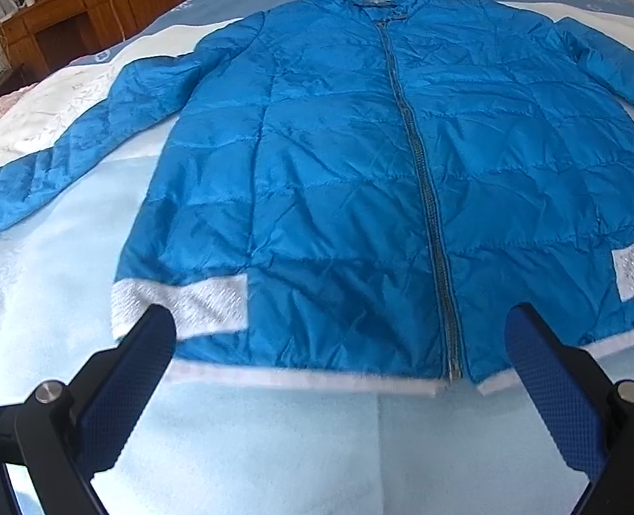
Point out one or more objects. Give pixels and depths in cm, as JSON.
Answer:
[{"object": "bed", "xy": [274, 475], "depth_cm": 19.2}, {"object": "blue quilted jacket", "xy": [391, 175], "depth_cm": 26.8}]

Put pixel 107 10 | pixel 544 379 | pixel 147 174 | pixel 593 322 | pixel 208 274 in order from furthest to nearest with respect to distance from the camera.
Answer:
pixel 107 10
pixel 147 174
pixel 208 274
pixel 593 322
pixel 544 379

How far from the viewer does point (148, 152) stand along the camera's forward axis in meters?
0.370

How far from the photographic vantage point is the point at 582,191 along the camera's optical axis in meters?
0.233

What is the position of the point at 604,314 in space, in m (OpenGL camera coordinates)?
(0.164, -0.040, -0.187)

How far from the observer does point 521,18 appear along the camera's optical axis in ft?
1.360

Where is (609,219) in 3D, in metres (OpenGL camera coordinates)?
(0.197, 0.019, -0.217)

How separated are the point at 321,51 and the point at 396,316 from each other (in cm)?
33.0

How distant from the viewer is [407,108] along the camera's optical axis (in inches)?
12.27

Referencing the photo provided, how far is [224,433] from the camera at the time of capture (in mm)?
208

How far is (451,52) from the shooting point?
38.2 cm

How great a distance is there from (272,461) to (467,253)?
164mm

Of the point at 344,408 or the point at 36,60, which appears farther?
the point at 36,60

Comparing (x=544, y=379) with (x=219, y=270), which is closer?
(x=544, y=379)

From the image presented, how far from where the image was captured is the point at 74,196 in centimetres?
35.4

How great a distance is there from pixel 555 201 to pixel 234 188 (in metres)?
0.228

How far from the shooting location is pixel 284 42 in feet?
1.413

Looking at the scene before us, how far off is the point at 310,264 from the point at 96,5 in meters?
2.571
